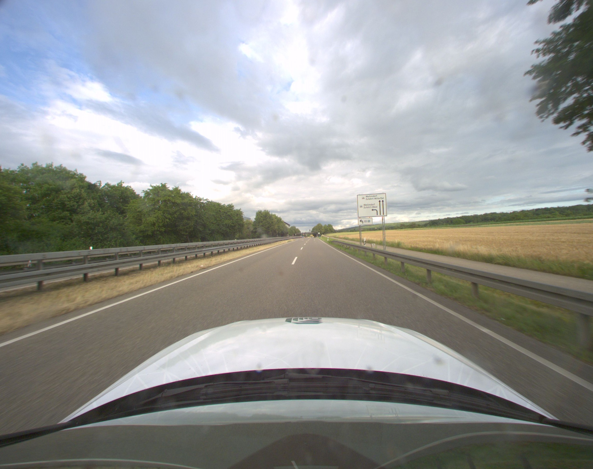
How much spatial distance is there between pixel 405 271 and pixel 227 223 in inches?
1857

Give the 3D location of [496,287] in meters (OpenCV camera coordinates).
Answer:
(3.90, 1.05, 4.41)

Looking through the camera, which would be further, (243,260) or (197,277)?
(243,260)

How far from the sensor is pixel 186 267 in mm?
10784

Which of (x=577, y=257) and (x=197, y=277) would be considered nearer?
(x=197, y=277)

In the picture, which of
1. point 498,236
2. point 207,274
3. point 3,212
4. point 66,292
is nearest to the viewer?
point 66,292

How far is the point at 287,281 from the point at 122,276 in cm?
726

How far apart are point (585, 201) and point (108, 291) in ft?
40.5

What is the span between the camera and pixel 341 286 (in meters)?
6.45

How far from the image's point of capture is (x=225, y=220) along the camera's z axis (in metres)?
51.6

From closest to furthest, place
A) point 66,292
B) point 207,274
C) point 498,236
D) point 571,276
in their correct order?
1. point 66,292
2. point 207,274
3. point 571,276
4. point 498,236

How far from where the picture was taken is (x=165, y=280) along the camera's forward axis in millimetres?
7719

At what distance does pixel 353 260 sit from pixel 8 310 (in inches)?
479

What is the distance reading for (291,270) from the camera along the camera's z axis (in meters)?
9.42

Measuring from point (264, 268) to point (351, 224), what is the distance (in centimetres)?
1162

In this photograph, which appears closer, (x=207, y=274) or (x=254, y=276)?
(x=254, y=276)

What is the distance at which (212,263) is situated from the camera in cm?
1165

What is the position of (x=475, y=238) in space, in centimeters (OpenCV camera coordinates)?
(2231, 74, 2831)

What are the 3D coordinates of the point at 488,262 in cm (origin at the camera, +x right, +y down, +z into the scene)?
(1309, 200, 1545)

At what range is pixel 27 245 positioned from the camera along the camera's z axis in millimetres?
17059

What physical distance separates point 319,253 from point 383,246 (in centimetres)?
2094

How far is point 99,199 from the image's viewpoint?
39.7 m

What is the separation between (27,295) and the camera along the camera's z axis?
6294 millimetres
